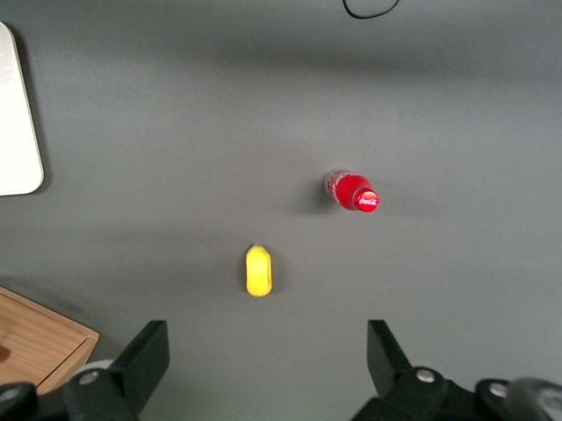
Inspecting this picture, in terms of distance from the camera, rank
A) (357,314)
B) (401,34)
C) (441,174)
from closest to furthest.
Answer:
(401,34), (441,174), (357,314)

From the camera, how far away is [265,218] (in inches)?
23.88

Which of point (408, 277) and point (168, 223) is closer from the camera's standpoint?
point (168, 223)

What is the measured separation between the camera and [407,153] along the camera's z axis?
59.6cm

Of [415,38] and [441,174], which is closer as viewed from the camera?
[415,38]

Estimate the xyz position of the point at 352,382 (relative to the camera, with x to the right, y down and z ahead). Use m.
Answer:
(0.130, 0.344, 0.686)

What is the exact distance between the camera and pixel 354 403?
2.348 ft

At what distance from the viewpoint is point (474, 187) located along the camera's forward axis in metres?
0.613

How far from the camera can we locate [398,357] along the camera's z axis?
11.3 centimetres

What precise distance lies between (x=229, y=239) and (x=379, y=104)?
13.51 inches

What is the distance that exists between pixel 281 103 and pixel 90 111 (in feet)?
0.999

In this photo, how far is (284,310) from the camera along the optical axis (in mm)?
643

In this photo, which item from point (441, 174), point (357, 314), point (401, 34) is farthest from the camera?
point (357, 314)

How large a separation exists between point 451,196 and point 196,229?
0.450 metres

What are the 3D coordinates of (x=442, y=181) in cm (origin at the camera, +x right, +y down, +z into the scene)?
(27.1, -4.7, 60.7)

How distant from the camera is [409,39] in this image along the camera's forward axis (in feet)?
1.842

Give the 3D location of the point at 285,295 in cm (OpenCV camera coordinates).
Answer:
(-0.1, 16.0, 63.7)

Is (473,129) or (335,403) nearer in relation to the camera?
(473,129)

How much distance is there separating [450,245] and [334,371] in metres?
0.325

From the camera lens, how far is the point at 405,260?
2.085ft

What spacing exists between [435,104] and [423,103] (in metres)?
0.019

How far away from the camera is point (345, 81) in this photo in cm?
57.0

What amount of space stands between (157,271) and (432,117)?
54.2cm
